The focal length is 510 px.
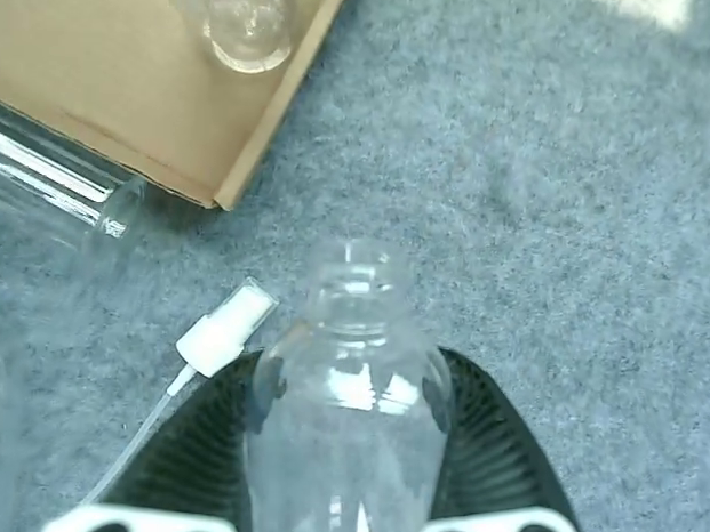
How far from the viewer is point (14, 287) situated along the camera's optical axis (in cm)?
21.6

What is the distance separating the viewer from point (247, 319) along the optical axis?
212 mm

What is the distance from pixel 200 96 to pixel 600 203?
18.5 centimetres

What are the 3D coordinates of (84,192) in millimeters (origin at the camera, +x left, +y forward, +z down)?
(102, 199, -28)

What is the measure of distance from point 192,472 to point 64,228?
6.55 inches

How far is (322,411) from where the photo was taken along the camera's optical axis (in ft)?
0.338

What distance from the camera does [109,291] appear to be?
220mm

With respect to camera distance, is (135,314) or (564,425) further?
(564,425)

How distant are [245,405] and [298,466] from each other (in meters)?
0.016

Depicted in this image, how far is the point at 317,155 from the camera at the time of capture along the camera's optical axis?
0.223m

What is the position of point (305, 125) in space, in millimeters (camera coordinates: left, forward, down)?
(21, 221, -60)

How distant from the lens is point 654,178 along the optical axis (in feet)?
0.790

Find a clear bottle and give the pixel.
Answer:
[345,333]

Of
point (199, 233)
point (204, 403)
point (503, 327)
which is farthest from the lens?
point (503, 327)

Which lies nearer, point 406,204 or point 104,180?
point 104,180

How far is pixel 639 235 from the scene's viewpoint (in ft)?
0.798

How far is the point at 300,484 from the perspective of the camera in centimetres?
9.9

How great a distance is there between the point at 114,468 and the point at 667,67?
1.009 ft
